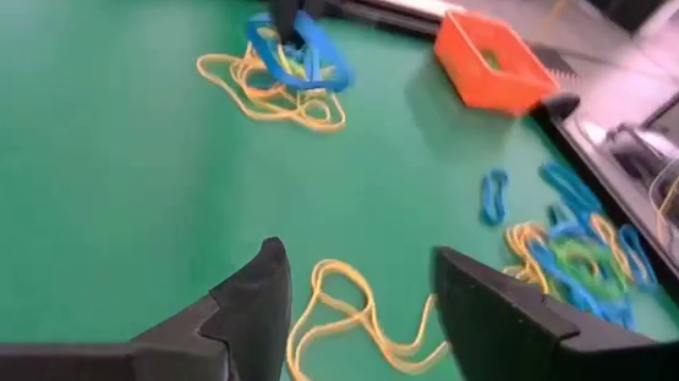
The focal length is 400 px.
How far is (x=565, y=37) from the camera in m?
4.015

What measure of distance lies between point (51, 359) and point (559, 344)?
0.209 ft

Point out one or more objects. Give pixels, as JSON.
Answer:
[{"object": "long yellow band", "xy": [363, 320]}]

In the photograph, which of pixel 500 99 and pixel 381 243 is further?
pixel 500 99

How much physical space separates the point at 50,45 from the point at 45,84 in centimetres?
5.1

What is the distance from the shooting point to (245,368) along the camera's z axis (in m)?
0.063

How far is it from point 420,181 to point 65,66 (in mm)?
305

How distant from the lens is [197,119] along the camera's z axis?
0.313 metres

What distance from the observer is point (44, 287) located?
19.6 centimetres

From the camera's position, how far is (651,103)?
11.518 ft

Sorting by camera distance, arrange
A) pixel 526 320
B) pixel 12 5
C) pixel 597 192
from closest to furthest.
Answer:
1. pixel 526 320
2. pixel 12 5
3. pixel 597 192

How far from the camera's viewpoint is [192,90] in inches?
13.10

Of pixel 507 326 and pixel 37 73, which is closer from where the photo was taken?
pixel 507 326

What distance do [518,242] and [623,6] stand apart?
5.528 metres

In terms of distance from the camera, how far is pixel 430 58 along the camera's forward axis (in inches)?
21.72

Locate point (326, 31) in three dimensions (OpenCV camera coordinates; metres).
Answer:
(-0.017, -0.199, 0.493)

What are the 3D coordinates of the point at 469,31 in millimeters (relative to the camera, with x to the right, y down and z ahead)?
(181, -223, 556)

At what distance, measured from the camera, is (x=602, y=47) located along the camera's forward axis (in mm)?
4240
